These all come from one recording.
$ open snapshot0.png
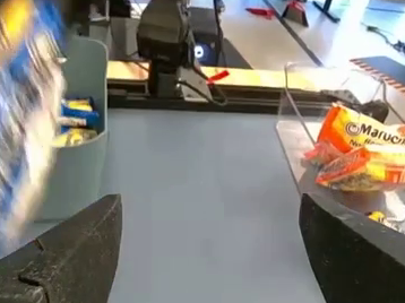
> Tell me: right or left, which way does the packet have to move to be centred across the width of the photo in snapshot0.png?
Left
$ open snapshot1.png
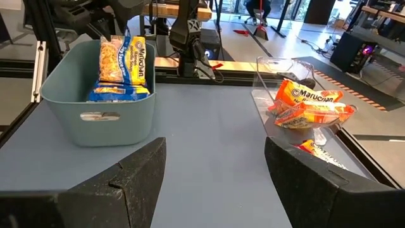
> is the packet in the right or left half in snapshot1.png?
Right
